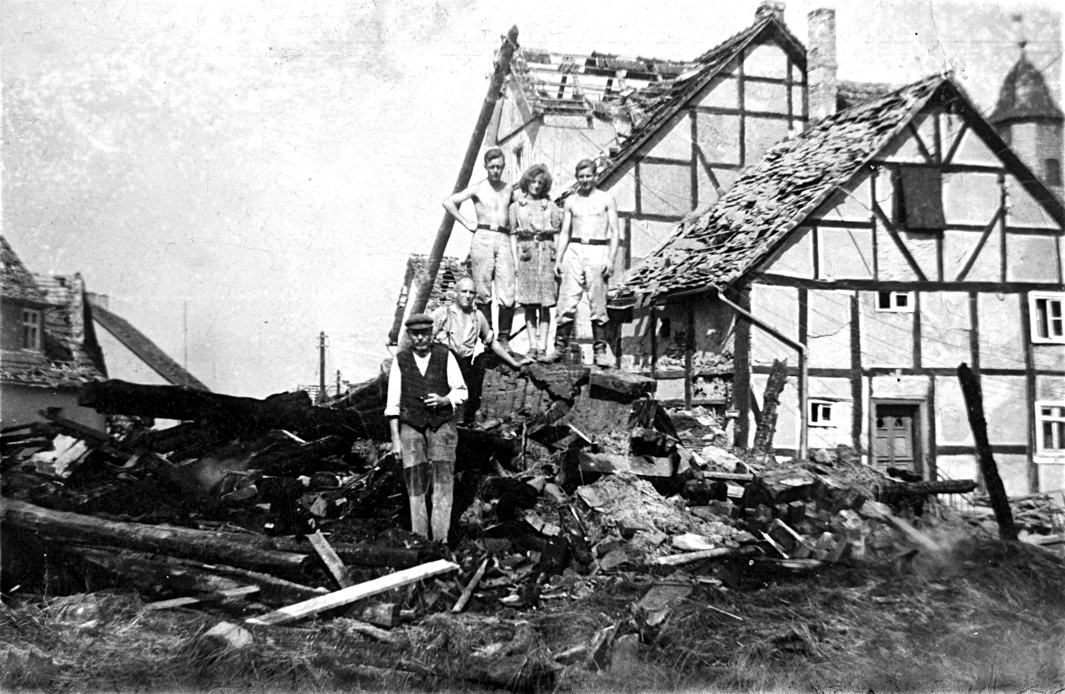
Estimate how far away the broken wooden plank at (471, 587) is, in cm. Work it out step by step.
Edges: (488, 558), (455, 613)
True size ≈ 43.2 cm
Apparent size = √((488 - 455)² + (613 - 558)²) = 64 px
Focal length ≈ 790 px
Depth = focal length × true size / apparent size = 790 × 43.2 / 64 = 533.2 cm
